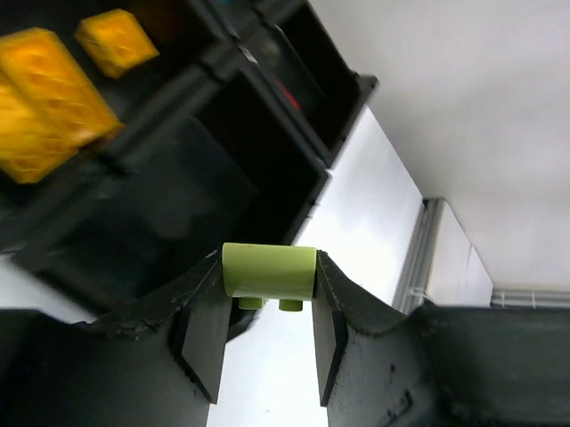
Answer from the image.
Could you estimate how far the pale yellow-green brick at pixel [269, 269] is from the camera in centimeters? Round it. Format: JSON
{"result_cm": 13}
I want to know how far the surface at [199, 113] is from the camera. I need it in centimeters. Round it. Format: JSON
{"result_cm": 29}
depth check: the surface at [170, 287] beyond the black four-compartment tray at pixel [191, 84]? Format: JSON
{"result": false}
